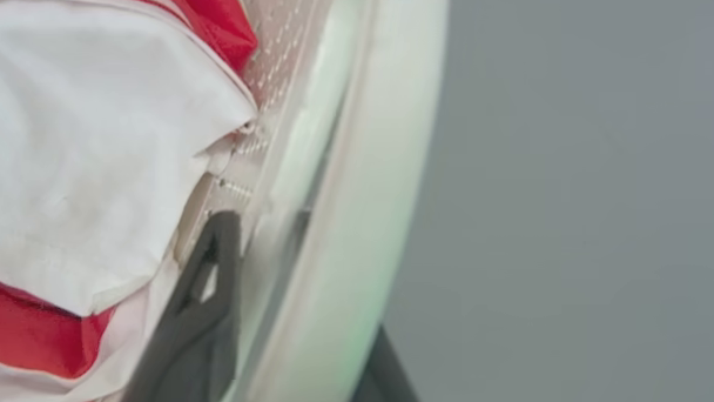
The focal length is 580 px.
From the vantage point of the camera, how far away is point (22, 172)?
0.181 m

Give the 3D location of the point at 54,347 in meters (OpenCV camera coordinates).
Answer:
(-0.105, 0.051, 0.187)

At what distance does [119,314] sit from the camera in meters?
0.194

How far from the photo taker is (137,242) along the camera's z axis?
19.9 cm

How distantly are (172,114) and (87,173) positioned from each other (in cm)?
3.7

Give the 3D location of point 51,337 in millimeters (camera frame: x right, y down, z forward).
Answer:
(-107, 48, 188)

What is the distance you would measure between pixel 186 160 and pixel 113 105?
3.3cm

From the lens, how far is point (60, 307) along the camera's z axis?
19.0cm

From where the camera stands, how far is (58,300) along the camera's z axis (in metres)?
0.188

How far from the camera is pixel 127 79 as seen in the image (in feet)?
0.646

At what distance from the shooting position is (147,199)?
201mm

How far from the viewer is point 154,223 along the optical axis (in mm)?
201

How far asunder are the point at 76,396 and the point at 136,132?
0.311 feet

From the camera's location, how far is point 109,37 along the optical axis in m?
0.194

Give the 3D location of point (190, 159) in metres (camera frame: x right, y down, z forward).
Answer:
(-0.061, -0.016, 0.206)
